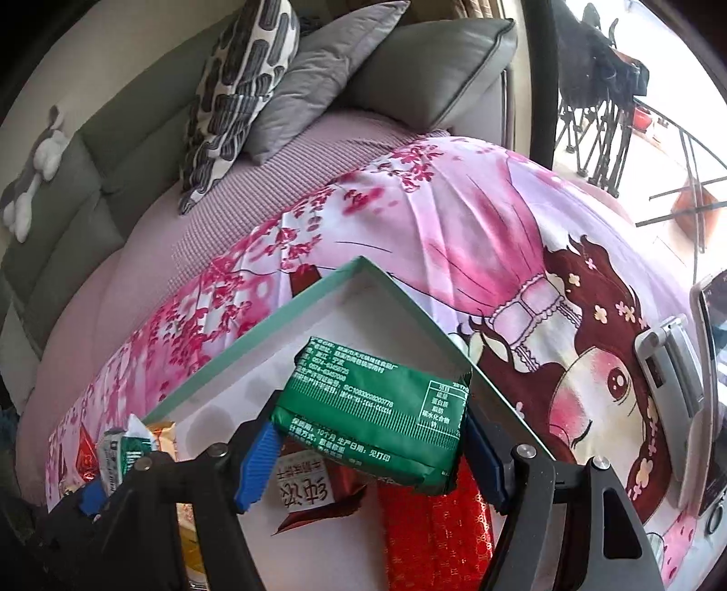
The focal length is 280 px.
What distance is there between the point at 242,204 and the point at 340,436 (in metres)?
0.357

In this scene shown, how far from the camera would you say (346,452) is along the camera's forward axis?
9.0 centimetres

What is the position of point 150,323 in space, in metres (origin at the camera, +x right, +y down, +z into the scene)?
(-0.285, 0.004, 0.283)

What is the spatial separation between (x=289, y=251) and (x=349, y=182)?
0.353 feet

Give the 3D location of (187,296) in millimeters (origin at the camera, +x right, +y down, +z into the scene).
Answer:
(-218, -29, 285)

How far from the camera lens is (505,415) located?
118 mm

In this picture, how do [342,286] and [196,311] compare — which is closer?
[342,286]

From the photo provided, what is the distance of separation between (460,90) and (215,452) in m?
0.487

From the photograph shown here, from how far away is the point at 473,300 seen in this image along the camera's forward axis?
183mm

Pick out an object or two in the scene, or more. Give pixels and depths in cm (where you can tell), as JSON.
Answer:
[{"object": "stand", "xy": [695, 363]}, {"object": "red patterned packet", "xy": [435, 536], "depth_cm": 10.5}, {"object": "brown-red packet", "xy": [317, 490], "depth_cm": 11.9}, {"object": "dark green snack packet", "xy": [376, 414], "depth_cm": 9.5}]

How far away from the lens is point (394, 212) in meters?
0.244

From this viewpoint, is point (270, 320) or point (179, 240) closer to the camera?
point (270, 320)

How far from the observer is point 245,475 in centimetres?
6.8

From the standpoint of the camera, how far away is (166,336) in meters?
0.257

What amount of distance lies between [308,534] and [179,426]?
0.472 ft

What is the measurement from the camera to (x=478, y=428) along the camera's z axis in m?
0.089

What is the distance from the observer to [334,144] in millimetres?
359

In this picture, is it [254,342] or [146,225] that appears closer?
[254,342]
